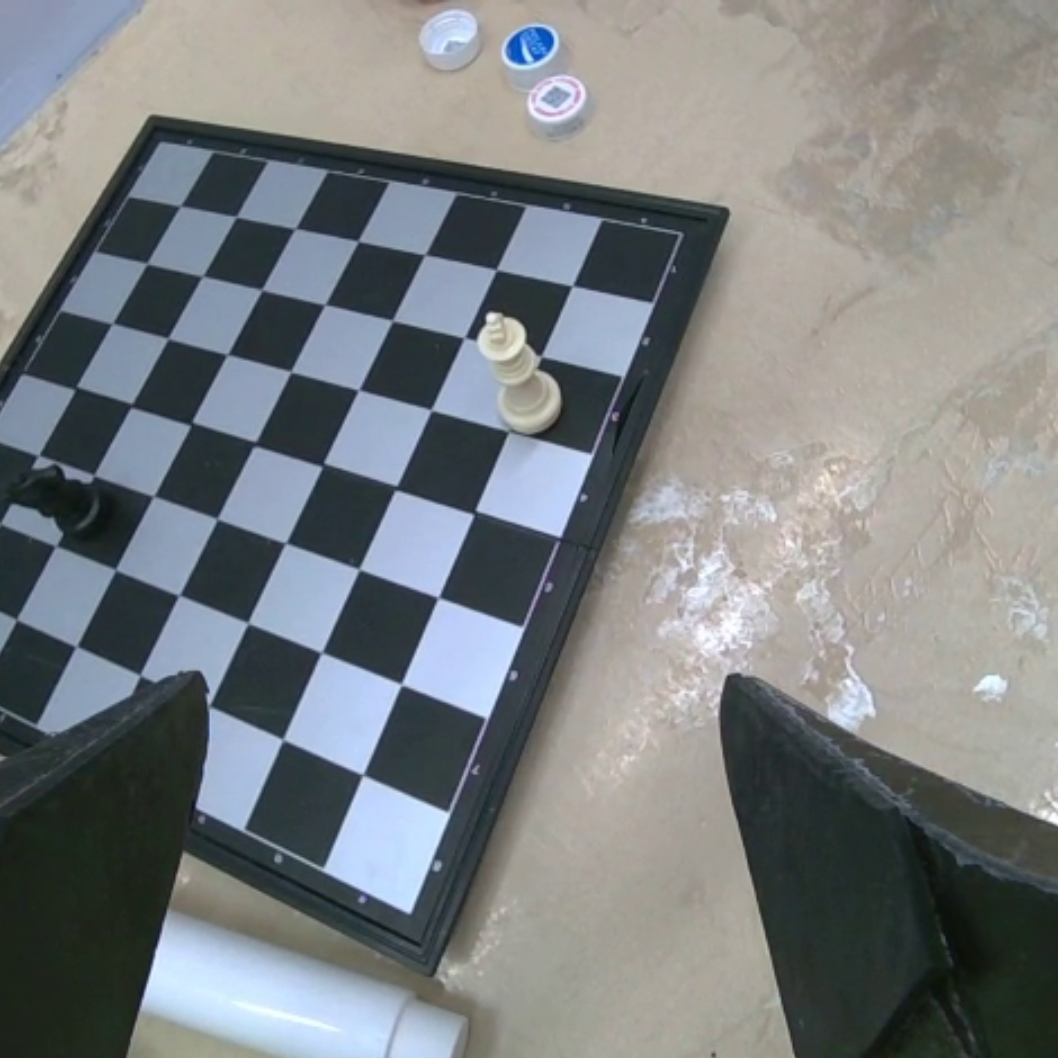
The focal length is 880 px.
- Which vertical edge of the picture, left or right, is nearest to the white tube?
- left
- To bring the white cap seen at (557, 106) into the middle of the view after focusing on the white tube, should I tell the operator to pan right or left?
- right
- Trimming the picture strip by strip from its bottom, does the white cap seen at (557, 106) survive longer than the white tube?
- yes
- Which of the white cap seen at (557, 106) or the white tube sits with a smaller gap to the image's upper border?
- the white cap
